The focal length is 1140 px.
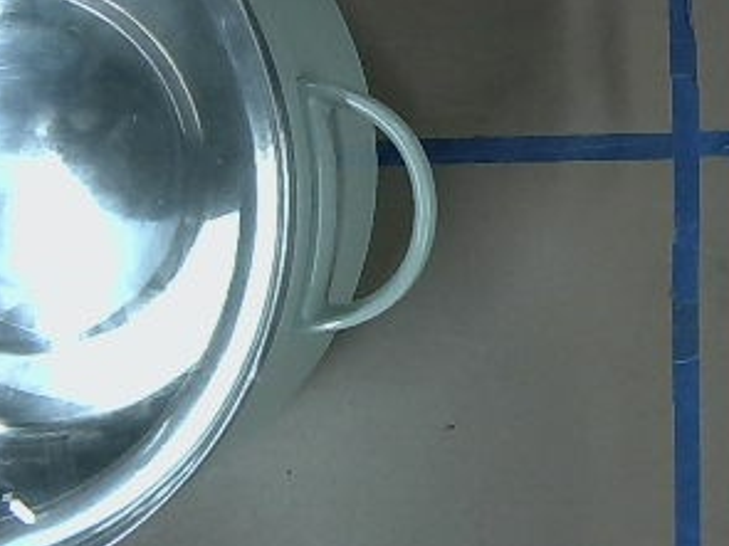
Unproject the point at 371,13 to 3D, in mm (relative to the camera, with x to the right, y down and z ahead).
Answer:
(3, -98, 430)

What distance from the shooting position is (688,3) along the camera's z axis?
40.8 cm

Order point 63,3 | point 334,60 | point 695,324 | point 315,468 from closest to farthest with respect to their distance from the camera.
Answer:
point 334,60 < point 63,3 < point 695,324 < point 315,468

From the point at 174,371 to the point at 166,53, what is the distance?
4.25 inches

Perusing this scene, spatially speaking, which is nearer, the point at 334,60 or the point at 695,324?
the point at 334,60

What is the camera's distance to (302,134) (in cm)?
31.8

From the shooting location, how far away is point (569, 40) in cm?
41.8

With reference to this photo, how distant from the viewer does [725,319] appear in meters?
0.426

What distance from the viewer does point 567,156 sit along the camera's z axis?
1.399 feet

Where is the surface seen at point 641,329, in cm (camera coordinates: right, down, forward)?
(10.6, 2.2, 43.3)

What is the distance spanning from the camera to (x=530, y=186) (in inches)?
16.97

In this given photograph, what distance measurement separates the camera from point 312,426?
463 millimetres

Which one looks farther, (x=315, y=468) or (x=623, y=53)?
(x=315, y=468)

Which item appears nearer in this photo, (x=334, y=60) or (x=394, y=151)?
(x=334, y=60)

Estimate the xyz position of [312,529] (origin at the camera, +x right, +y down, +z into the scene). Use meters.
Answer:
(-0.020, 0.102, 0.471)

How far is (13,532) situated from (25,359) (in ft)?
0.260

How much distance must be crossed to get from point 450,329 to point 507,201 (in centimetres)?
5.5

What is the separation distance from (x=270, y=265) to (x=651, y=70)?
0.583ft

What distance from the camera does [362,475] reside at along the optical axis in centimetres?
46.3

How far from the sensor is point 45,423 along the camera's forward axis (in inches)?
16.05

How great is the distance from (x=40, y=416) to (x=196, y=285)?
0.222ft

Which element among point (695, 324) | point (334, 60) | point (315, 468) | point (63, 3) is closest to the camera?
point (334, 60)

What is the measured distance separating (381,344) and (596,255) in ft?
0.298
